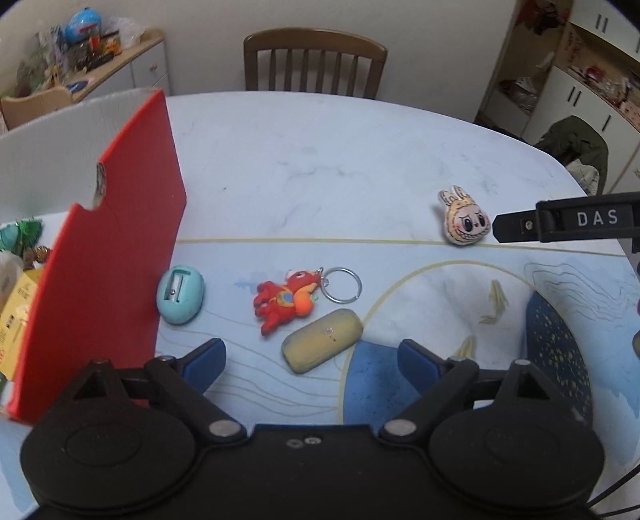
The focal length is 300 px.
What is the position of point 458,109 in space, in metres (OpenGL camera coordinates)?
(0.620, 0.701, -1.030)

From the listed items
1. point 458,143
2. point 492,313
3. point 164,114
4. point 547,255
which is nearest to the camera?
point 164,114

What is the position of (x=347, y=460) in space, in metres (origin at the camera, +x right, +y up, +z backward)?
(0.007, -0.038, -0.052)

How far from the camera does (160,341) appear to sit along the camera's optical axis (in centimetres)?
17.0

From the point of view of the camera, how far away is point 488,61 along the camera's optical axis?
2.696 feet

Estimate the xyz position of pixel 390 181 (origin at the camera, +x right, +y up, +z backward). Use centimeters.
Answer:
(7.8, 9.3, -28.7)

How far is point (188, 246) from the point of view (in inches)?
8.46

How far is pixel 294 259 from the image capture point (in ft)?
0.71

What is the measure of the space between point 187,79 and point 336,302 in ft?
3.50

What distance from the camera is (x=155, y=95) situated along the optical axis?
0.15 metres

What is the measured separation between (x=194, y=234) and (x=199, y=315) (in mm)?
72

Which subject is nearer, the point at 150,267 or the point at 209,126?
the point at 150,267

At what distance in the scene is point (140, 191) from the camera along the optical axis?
0.484 ft

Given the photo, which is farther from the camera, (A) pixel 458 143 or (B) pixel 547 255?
(A) pixel 458 143

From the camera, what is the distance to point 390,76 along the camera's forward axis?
0.92 m

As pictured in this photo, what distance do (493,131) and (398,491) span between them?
58.3 cm

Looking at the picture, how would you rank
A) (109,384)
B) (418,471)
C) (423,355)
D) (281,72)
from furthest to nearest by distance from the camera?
(281,72)
(423,355)
(109,384)
(418,471)

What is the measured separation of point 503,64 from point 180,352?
3.30 m

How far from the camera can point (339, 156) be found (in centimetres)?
30.1

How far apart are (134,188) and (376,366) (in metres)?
0.18

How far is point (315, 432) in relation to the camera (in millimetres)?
61

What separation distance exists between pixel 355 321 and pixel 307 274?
0.152 ft

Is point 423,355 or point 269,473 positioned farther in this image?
point 423,355
